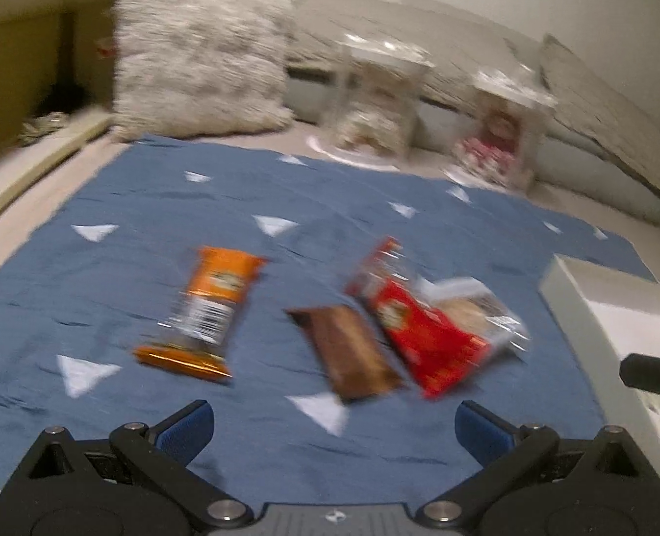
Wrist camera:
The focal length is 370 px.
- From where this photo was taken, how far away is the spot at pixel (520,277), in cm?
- I'd say 39.6 centimetres.
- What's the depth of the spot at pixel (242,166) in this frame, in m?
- I'd estimate 0.474 metres.
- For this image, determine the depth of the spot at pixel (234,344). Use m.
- It's roughly 0.238 metres from the lens.
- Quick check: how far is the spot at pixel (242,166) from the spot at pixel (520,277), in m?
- I'd say 0.381 metres.
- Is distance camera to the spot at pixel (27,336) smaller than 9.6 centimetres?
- no
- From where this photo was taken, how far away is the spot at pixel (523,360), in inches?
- About 11.4 inches.
